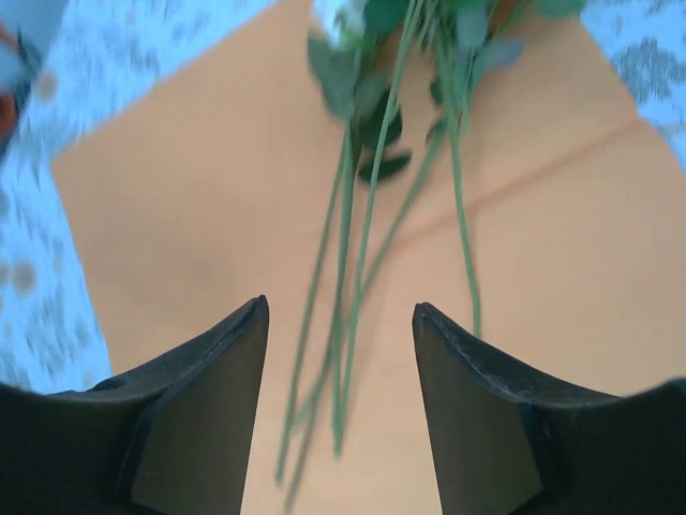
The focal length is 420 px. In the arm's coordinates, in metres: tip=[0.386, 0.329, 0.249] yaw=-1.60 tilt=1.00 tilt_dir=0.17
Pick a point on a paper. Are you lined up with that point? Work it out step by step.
Paper: at (172, 193)
Where the gripper would land if lowered vertically: (422, 303)
Offset right in the picture ≈ -0.266 m
Offset up in the picture ≈ 0.115 m
Picture right, in the arm's axes = (cos(yaw), sin(yaw)) = (cos(-1.60), sin(-1.60)) = (-0.029, -1.000)
Picture up, in the arm's axes = (-sin(yaw), cos(yaw)) = (1.000, -0.029)
Move = offset right · picture right + offset up · picture up = -0.266 · (-0.029, -1.000) + 0.115 · (1.000, -0.029) = (0.123, 0.263) m
Goal = tip + move = (0.386, 0.329) + (0.123, 0.263) = (0.509, 0.592) m
Length of the move = √(0.123² + 0.263²) = 0.290 m
Lined up (within 0.02 m)? 0.290 ≥ 0.02, so no
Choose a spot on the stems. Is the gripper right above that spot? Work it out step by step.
Stems: at (345, 236)
Where the gripper would land if lowered vertically: (422, 303)
Offset right in the picture ≈ -0.070 m
Offset up in the picture ≈ 0.061 m
Picture right, in the arm's axes = (cos(yaw), sin(yaw)) = (cos(-1.60), sin(-1.60)) = (-0.029, -1.000)
Picture up, in the arm's axes = (-sin(yaw), cos(yaw)) = (1.000, -0.029)
Move = offset right · picture right + offset up · picture up = -0.070 · (-0.029, -1.000) + 0.061 · (1.000, -0.029) = (0.063, 0.068) m
Goal = tip + move = (0.386, 0.329) + (0.063, 0.068) = (0.449, 0.397) m
Length of the move = √(0.063² + 0.068²) = 0.093 m
Lined up (within 0.02 m)? 0.093 ≥ 0.02, so no
